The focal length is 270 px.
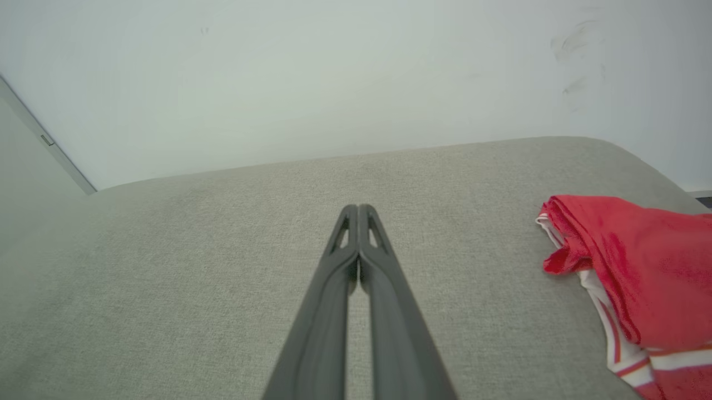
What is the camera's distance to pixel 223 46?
58.4 cm

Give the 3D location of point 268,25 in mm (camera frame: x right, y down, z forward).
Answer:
(-176, -354, 550)

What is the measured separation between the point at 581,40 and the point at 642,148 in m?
0.317

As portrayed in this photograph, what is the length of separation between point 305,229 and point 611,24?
0.671 meters

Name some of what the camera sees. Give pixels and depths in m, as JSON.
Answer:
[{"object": "garment", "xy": [639, 261], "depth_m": 0.194}]

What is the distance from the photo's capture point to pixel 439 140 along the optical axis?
0.653 metres

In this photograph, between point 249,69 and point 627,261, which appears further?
point 249,69

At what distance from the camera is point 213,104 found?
0.667 metres

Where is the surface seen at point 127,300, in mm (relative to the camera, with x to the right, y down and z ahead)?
(-255, 117, 294)

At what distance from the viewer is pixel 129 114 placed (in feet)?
2.350

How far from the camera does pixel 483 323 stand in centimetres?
21.4

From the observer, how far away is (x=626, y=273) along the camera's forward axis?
189 millimetres

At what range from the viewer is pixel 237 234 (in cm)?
35.1

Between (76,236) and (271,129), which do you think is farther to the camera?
(271,129)

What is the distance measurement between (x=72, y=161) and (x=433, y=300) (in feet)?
3.910

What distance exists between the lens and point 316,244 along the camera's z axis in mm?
311

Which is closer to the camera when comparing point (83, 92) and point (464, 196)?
point (464, 196)

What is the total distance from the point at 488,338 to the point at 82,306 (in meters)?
0.432
